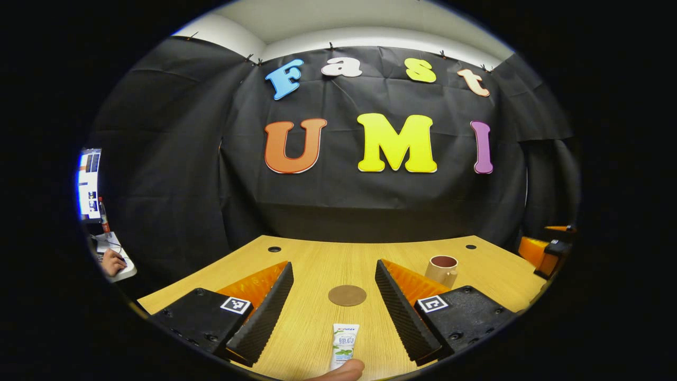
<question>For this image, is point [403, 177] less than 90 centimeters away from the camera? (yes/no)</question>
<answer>yes</answer>
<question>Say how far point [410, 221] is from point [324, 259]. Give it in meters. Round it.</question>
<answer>approx. 0.38 meters</answer>
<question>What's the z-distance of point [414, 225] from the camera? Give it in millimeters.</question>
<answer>approx. 628 millimeters</answer>
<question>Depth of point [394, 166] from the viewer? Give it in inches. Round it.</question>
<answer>approx. 24 inches</answer>
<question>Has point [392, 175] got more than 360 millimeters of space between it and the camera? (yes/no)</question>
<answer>yes</answer>
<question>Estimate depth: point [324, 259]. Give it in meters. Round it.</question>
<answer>approx. 0.50 meters</answer>
